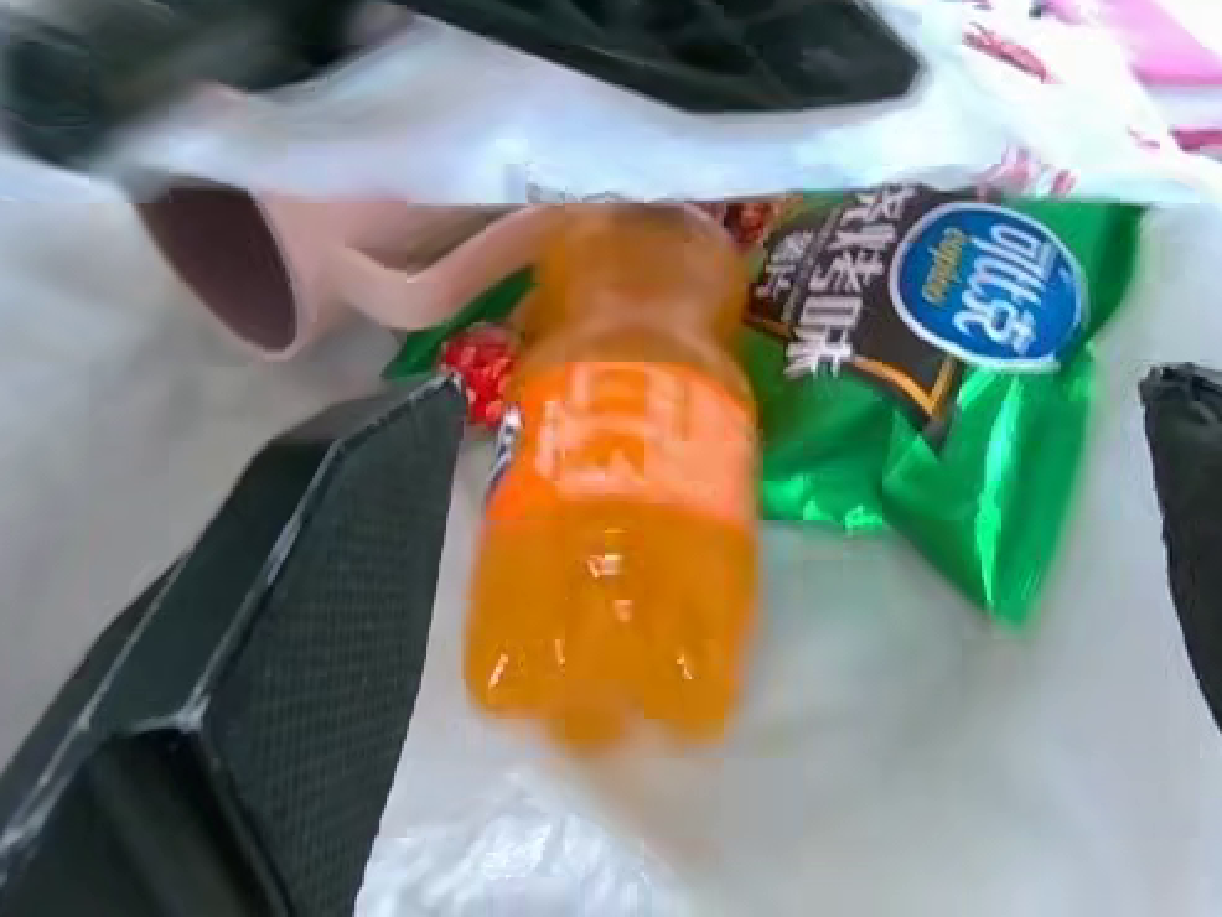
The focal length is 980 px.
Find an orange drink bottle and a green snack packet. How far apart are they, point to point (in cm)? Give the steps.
Orange drink bottle: pixel (606, 482), depth ≈ 17.4 cm
Green snack packet: pixel (962, 372), depth ≈ 20.1 cm
Difference in the image plane ≈ 7.2 cm
Depth difference = 20.1 − 17.4 = 2.7 cm
Straight-line distance = √(difference in the image plane² + depth difference²) = √(7.2² + 2.7²) = 7.7 cm
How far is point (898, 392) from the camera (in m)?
0.203
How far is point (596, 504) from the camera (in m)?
0.171
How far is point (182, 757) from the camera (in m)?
0.056
